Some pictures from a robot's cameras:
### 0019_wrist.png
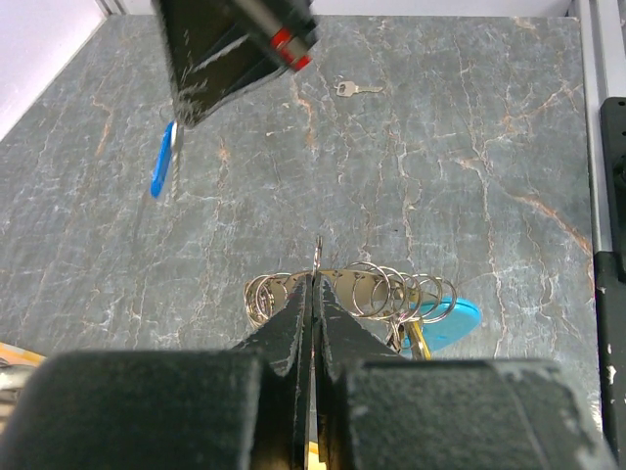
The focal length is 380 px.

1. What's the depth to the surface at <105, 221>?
41.1 centimetres.
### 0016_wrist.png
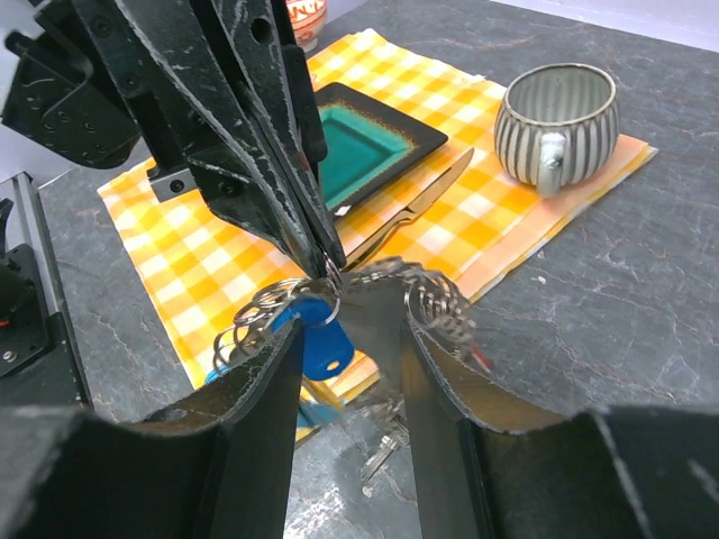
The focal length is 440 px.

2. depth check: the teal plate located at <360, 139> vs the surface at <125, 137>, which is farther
The teal plate located at <360, 139>.
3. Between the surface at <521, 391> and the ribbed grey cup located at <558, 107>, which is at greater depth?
The ribbed grey cup located at <558, 107>.
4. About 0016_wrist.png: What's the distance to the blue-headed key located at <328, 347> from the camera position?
17.1 centimetres.
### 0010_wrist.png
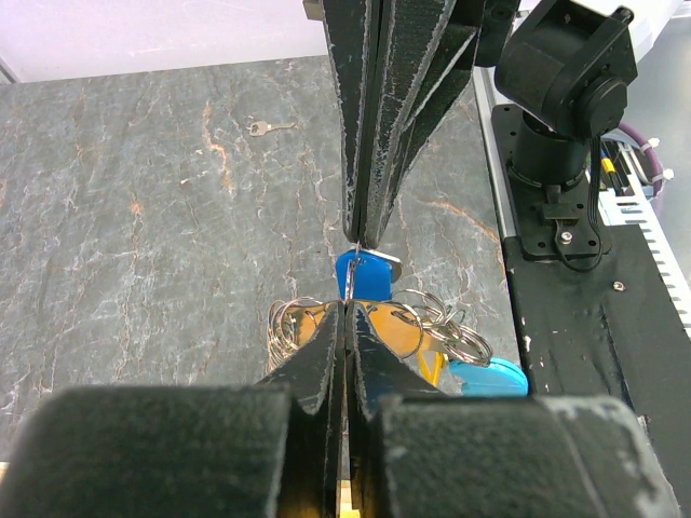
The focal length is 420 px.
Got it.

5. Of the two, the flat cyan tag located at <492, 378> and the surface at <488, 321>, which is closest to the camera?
The flat cyan tag located at <492, 378>.
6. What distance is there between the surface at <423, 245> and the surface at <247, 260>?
16.0 centimetres.
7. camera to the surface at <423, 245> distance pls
37.5 centimetres.
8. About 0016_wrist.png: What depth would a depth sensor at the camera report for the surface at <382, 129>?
48.7 centimetres.
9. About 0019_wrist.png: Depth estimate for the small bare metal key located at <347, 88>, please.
45.4 centimetres.
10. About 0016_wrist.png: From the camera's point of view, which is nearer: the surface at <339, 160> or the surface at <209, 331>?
The surface at <209, 331>.
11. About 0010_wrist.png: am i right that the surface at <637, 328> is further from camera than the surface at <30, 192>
No.
